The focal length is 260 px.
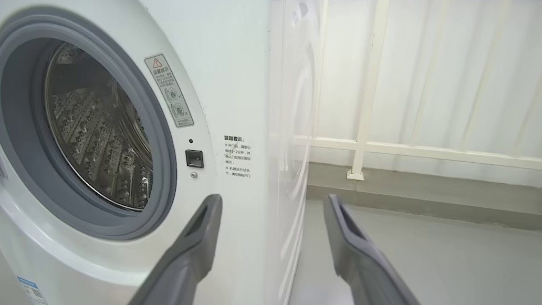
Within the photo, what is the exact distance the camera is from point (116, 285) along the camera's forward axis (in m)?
0.41

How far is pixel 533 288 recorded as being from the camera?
69.3 centimetres

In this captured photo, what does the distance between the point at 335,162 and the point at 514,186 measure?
0.82 metres

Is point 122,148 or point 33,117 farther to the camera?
point 122,148

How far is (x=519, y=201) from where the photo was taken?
3.526 ft

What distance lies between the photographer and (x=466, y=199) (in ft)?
3.61

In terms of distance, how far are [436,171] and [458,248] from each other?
0.44 meters

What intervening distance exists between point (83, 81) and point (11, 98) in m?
0.17

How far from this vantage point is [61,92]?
1.526 feet

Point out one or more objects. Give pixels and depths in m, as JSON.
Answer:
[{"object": "washing machine", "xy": [236, 71], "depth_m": 0.241}]

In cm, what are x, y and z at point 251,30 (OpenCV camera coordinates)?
(-1.8, -10.7, 22.5)

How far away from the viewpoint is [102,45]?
0.28 metres

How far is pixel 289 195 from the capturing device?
16.44 inches

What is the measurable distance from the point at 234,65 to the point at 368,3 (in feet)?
3.06

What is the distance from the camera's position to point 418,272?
76.0 cm

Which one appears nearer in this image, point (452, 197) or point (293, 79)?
point (293, 79)

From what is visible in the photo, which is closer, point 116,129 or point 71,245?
point 71,245

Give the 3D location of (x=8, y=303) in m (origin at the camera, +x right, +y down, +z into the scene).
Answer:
(-0.679, 0.390, 0.592)
